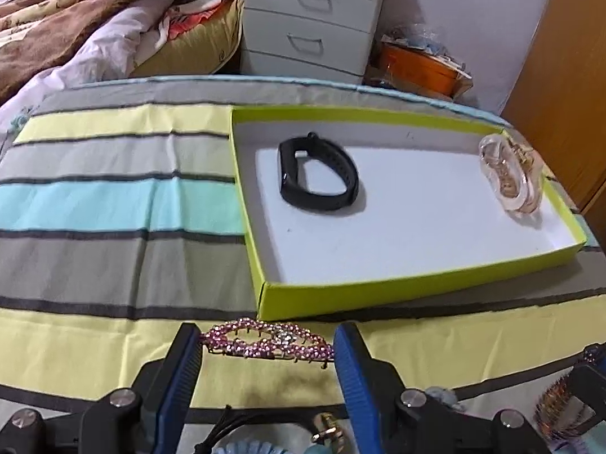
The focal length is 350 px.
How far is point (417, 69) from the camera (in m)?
1.01
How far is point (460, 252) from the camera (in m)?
0.21
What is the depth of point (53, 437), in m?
0.06
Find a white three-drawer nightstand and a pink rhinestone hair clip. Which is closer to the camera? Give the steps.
White three-drawer nightstand: pixel (310, 16), depth: about 80.9 cm
Pink rhinestone hair clip: pixel (282, 341), depth: about 12.5 cm
Compare the depths: 12.5 < 80.9
Answer: pink rhinestone hair clip
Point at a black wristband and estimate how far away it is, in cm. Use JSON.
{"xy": [322, 150], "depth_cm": 24.2}
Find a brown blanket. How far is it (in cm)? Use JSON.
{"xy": [25, 26], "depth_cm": 67.5}
